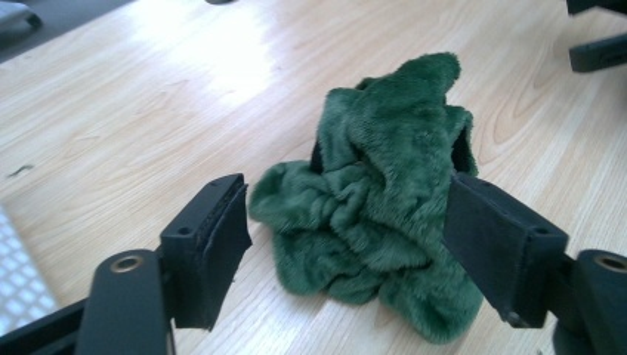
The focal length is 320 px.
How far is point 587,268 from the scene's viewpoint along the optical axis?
2.39 inches

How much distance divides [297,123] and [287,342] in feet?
0.578

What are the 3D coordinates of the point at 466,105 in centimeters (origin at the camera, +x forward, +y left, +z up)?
(29.3, -14.0, 6.6)

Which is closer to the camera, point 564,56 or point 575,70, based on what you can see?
point 575,70

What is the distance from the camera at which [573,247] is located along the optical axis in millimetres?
217

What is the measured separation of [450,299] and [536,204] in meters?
0.121

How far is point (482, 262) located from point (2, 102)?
438mm

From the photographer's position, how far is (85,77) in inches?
13.20

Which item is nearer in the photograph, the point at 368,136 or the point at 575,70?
the point at 368,136

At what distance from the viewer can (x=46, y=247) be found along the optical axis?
0.760ft

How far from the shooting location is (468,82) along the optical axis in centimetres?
31.0

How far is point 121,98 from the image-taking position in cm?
31.6

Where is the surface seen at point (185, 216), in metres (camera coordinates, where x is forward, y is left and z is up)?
(0.076, 0.030, -0.009)

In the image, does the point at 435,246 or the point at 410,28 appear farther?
the point at 410,28

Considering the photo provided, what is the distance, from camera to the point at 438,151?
15.0 centimetres

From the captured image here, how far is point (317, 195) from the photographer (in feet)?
0.622
